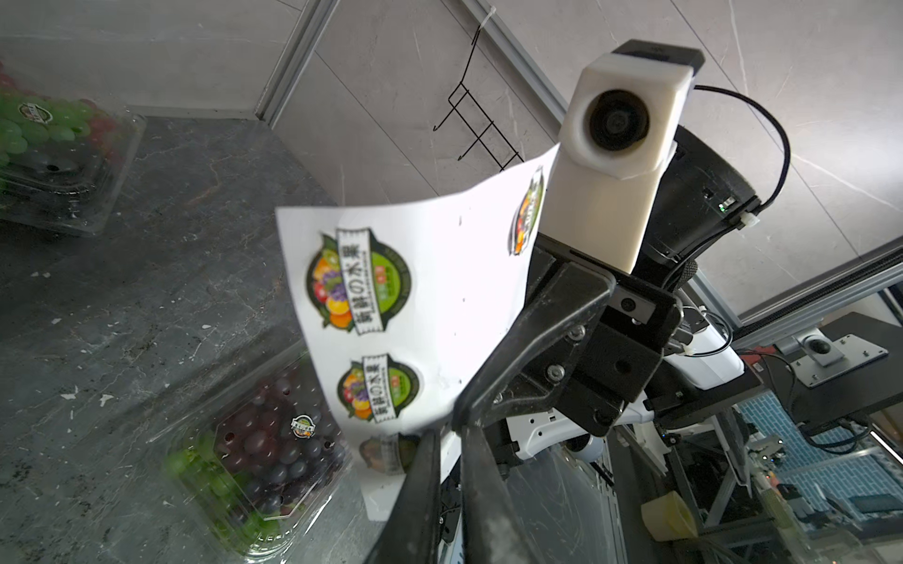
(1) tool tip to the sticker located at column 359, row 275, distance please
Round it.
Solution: That's about 0.06m.
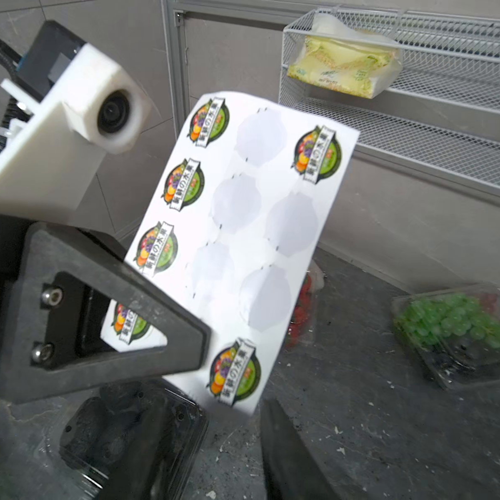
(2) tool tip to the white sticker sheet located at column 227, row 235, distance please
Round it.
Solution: That's about 0.06m.
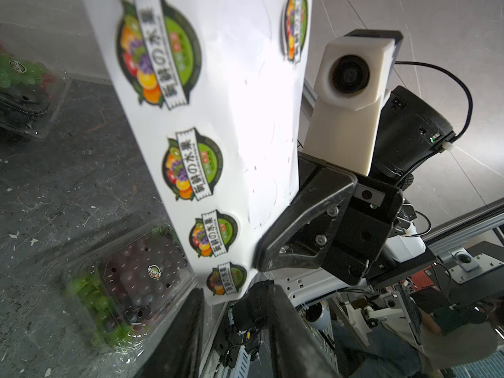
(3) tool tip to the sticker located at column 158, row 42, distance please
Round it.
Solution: That's about 0.09m.
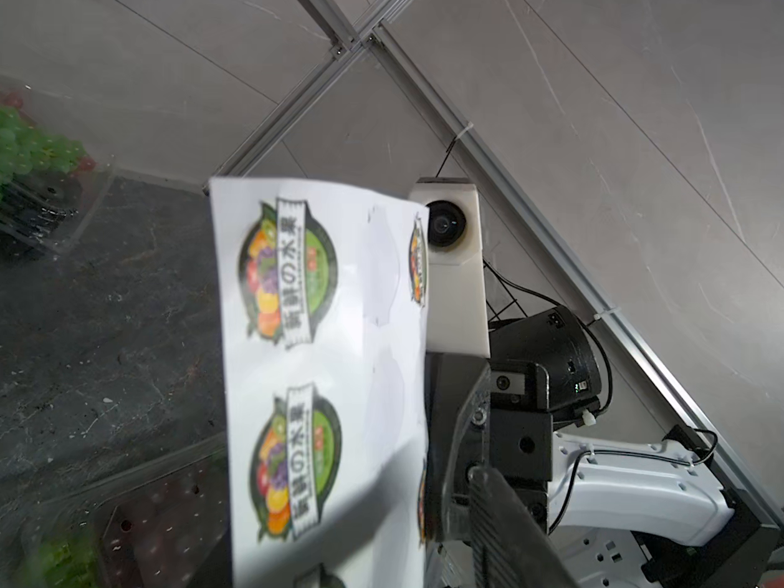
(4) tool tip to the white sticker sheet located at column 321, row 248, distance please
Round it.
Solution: That's about 0.06m.
